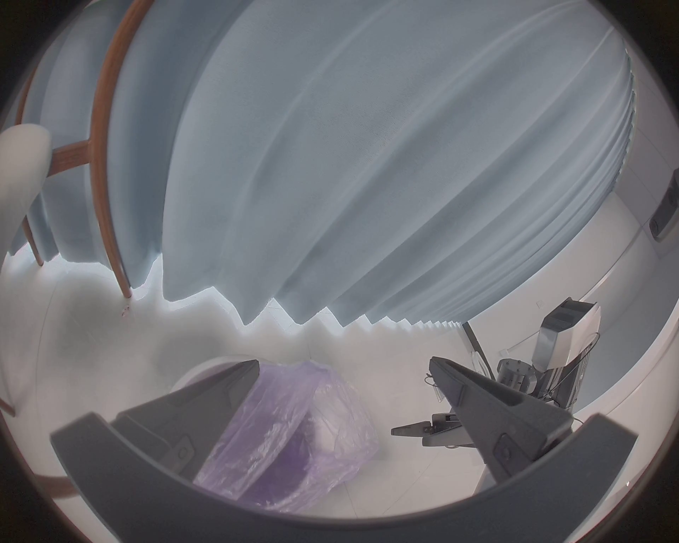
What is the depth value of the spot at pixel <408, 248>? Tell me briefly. Its depth is about 19.7 inches.
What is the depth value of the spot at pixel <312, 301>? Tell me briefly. Its depth is about 19.6 inches.
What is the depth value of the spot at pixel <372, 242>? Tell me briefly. Its depth is about 14.7 inches.
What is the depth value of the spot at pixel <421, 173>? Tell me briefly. Its depth is about 11.2 inches.
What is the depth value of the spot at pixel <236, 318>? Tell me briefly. Its depth is about 19.5 inches.
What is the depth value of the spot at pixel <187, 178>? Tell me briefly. Its depth is about 7.2 inches.
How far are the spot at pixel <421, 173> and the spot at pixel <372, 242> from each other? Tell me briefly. Roughly 6.4 inches.
